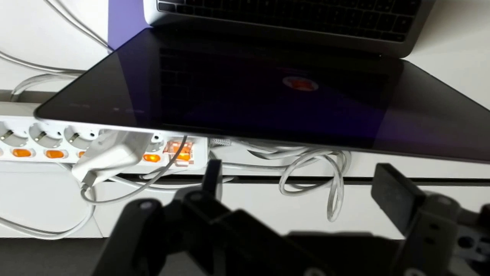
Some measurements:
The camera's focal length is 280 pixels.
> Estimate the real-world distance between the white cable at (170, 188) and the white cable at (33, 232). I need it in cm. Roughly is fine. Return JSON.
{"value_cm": 30}
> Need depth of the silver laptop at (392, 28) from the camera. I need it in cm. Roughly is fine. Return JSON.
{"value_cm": 31}
